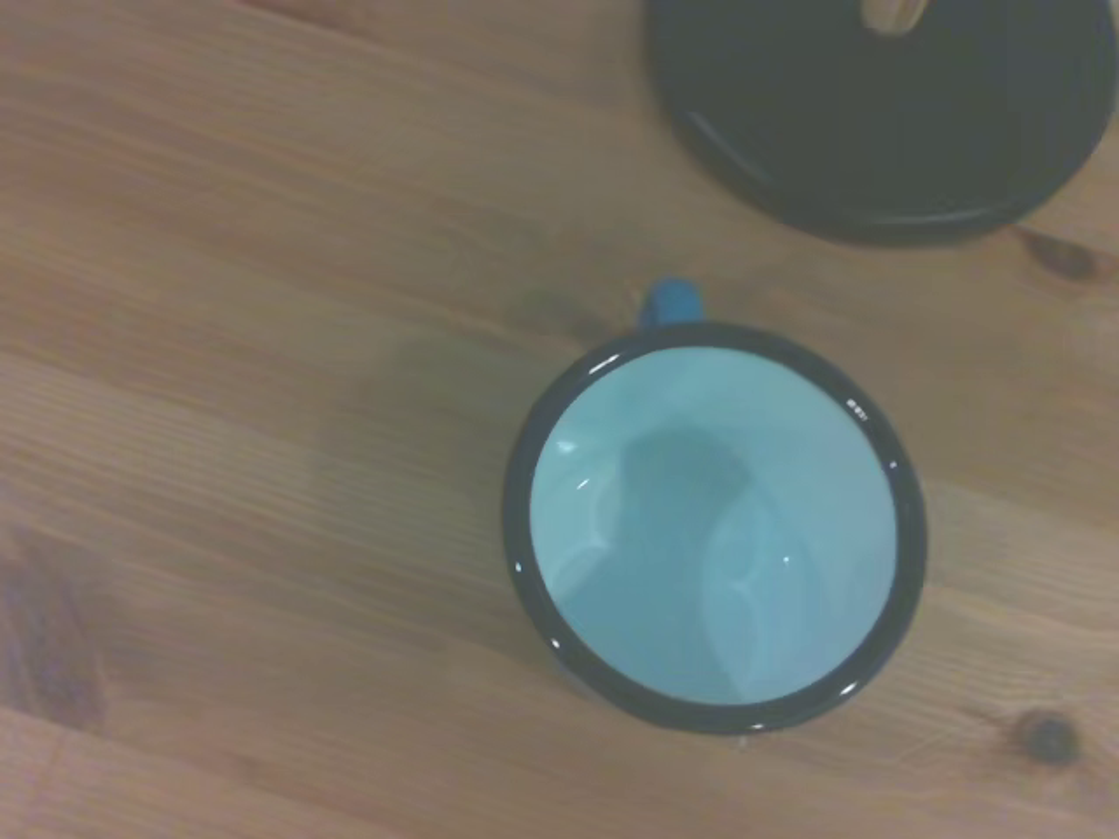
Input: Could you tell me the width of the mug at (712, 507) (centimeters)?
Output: Roughly 9.1 centimeters.
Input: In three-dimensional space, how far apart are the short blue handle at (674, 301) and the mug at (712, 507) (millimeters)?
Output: Roughly 68 millimeters.
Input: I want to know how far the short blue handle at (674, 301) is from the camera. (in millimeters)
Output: Roughly 268 millimeters.
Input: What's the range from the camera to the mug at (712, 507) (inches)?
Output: Roughly 12.0 inches.
